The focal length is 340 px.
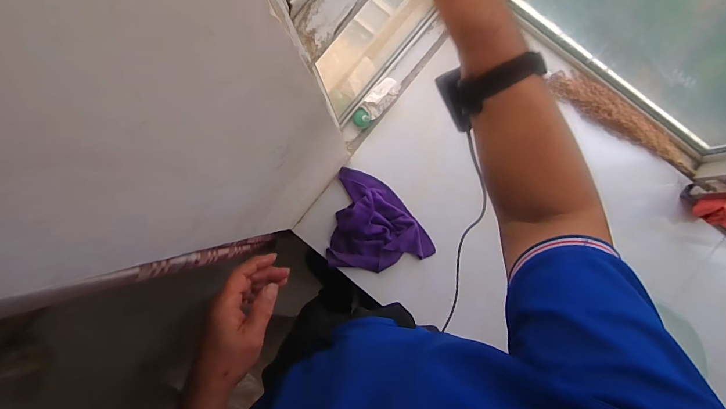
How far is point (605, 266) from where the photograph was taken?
0.272 metres

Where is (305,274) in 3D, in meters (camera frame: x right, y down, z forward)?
(-0.257, 0.314, 1.522)

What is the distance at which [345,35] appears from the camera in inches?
61.12

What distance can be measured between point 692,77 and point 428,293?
73.8 cm

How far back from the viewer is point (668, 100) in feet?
2.600

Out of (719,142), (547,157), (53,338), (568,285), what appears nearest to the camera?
(568,285)

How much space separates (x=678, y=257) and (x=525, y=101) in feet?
3.134

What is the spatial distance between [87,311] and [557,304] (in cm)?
220.0

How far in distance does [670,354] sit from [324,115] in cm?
37.6

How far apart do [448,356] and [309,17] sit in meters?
0.381

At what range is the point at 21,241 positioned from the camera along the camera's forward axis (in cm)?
16.9

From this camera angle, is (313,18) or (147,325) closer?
(313,18)

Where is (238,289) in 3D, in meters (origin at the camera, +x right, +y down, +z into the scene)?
(-0.140, 0.095, 0.383)

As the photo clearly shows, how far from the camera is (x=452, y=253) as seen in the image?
2.625ft

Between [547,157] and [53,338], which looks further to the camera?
[53,338]

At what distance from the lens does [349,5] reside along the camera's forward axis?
354 mm

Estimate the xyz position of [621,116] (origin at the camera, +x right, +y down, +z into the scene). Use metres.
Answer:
(0.604, -0.206, 0.794)

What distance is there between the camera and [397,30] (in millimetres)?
866

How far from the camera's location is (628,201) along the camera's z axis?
90.1 centimetres

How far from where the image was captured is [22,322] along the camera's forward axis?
1.543 meters

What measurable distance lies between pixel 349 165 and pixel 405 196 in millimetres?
159

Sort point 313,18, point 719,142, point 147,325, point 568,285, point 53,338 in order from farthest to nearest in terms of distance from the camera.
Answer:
point 147,325
point 53,338
point 719,142
point 313,18
point 568,285
